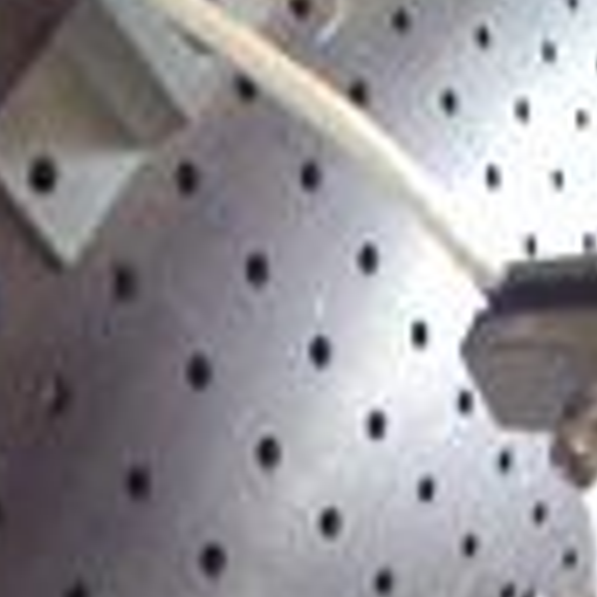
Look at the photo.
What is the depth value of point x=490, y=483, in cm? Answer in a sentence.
The depth of point x=490, y=483 is 22.0cm.
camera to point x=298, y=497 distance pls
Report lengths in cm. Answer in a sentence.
The distance from the camera to point x=298, y=497 is 18.2cm.
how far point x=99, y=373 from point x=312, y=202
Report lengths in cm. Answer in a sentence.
Measured in 3D, the distance from point x=99, y=373 to point x=312, y=202 is 6.4cm.
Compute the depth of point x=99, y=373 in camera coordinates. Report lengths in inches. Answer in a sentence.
From the viewpoint of this photo, point x=99, y=373 is 6.1in away.
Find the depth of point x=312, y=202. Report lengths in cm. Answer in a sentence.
Point x=312, y=202 sits 18.5cm from the camera.
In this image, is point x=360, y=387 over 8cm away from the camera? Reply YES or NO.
YES.
